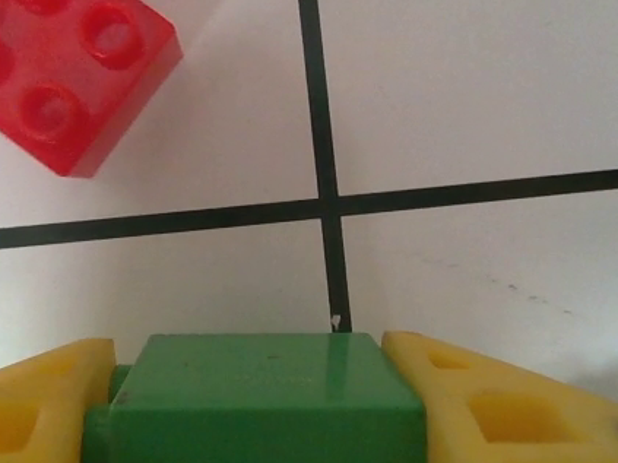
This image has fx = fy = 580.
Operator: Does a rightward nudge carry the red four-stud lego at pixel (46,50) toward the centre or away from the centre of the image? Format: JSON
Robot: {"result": "toward the centre"}
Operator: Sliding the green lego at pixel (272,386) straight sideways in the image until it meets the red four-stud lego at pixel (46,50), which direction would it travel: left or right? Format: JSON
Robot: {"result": "left"}
